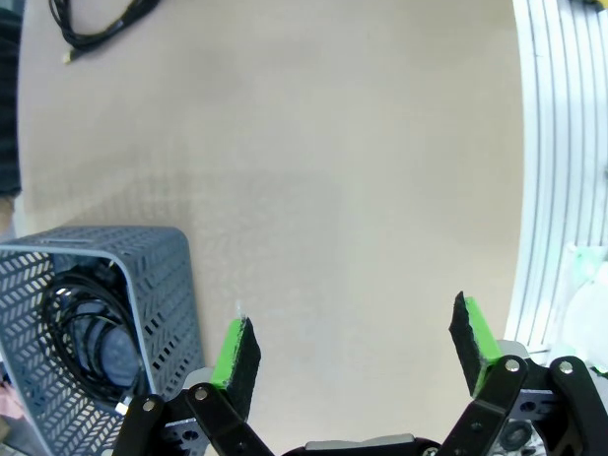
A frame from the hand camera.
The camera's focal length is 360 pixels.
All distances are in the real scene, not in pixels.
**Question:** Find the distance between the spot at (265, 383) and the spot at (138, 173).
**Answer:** Roughly 27.5 centimeters.

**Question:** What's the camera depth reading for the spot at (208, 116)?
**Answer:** The depth is 32.8 centimeters.

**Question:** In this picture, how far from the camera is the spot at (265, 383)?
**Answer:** Around 38.8 centimeters.

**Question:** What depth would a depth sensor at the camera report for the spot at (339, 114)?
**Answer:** Around 31.7 centimeters.

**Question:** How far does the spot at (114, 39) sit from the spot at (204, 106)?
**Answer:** ~14.3 centimeters

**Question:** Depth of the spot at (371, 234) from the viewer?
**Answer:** About 33.9 centimeters.

